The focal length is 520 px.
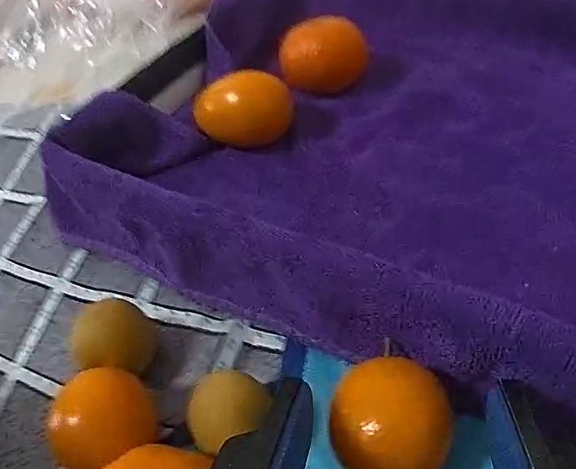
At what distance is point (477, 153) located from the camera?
7.41 inches

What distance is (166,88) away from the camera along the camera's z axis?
0.780 ft

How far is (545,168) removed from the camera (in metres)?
0.176

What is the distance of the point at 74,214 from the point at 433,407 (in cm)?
15.2

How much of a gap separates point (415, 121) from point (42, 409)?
0.181 meters

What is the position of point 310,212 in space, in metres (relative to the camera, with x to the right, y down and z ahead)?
(0.008, -0.008, 0.185)

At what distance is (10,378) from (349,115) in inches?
6.82

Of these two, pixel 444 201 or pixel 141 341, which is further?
pixel 444 201

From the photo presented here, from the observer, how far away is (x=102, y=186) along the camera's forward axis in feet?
0.563

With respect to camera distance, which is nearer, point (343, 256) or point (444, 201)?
point (343, 256)

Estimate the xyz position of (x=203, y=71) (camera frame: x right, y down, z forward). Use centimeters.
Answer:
(-4.5, -8.1, 25.0)

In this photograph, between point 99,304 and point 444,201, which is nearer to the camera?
point 99,304

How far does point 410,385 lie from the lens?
112 mm

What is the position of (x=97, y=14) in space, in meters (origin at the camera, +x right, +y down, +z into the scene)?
(-0.133, -0.143, 0.308)

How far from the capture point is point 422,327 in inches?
4.65

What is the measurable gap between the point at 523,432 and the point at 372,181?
0.392 feet

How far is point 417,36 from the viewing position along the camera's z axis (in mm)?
258

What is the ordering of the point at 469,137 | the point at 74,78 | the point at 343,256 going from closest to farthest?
the point at 343,256
the point at 469,137
the point at 74,78

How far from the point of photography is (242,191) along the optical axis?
7.83 inches

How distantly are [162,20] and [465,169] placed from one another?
20.5 cm

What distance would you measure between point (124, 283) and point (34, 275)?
0.159ft

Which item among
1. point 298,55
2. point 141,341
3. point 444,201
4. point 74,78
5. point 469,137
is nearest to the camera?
point 141,341

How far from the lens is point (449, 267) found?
0.155 metres
